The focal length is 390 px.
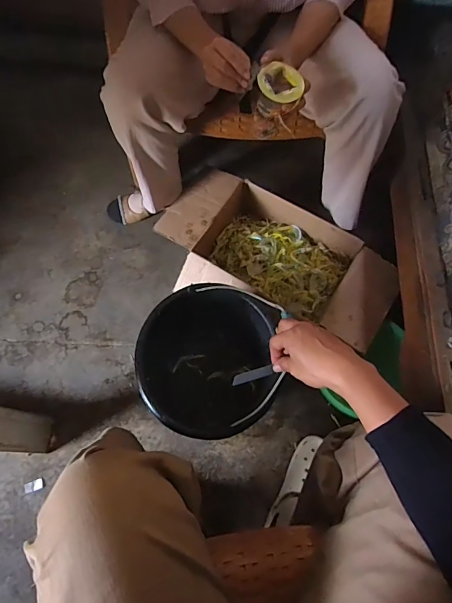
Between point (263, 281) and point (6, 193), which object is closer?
point (263, 281)

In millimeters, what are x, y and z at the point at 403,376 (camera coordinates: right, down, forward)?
(324, 137, 715)

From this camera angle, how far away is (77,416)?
897mm

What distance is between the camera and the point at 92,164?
106.4 centimetres

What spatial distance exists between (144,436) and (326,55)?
83.4 centimetres

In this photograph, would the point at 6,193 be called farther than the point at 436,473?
Yes

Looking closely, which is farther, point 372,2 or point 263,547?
point 372,2

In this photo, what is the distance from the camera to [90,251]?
1024mm

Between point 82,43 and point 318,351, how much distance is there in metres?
0.932

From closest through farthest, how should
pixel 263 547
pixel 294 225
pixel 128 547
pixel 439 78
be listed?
pixel 128 547 → pixel 263 547 → pixel 439 78 → pixel 294 225

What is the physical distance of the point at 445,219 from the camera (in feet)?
2.283

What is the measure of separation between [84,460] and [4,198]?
2.914ft

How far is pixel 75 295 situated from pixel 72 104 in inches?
19.13

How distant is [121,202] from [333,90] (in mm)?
592

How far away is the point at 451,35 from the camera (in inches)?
29.83

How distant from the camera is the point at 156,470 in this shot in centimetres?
45.5

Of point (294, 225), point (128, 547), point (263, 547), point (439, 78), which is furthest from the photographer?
point (294, 225)

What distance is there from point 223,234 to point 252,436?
0.494m

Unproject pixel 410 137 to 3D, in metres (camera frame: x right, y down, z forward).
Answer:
(0.369, -0.329, 0.784)

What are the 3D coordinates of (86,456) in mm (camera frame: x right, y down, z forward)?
(-153, 170, 430)

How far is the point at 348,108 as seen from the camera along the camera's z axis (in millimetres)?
686

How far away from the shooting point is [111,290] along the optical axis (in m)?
0.989

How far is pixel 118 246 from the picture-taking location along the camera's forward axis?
1.030 m
